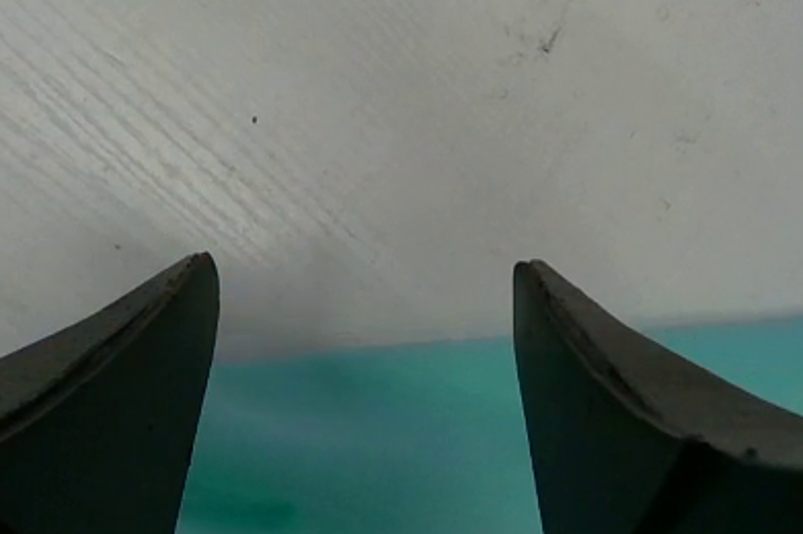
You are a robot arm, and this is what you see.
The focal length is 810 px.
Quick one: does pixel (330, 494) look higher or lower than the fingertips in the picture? lower
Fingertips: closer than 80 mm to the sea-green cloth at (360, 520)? no
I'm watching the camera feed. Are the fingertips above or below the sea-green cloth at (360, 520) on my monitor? above
